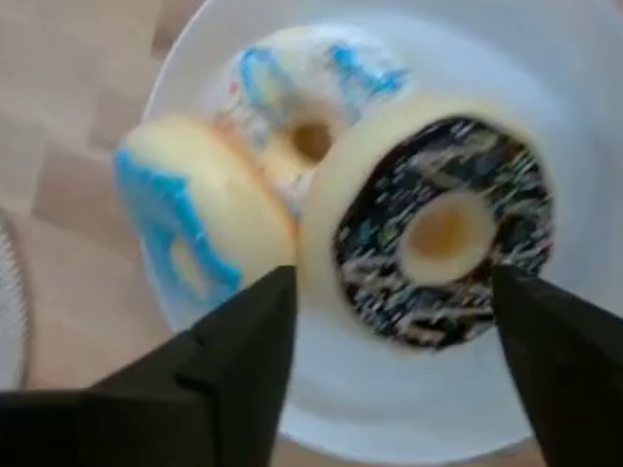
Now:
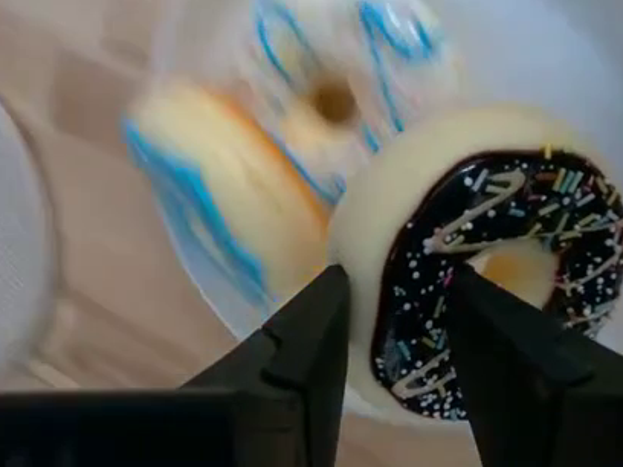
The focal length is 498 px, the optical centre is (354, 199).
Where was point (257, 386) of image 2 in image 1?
on the gripper
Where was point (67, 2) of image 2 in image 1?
[57, 103]
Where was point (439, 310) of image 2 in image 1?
moved
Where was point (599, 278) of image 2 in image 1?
moved
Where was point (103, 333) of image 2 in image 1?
hidden
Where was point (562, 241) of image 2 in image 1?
moved
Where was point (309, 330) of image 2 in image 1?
on the gripper
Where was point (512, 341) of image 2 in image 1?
on the gripper
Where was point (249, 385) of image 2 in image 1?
on the gripper
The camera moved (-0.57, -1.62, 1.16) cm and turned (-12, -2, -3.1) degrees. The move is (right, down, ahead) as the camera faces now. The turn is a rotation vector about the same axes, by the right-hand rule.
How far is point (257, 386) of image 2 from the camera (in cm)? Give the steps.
Match in image 1: it moves with the camera, so can't triangulate
Depth by eye: about 5.7 cm
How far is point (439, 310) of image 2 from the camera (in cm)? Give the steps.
Match in image 1: it moved, so can't triangulate
Depth by eye: about 11.0 cm
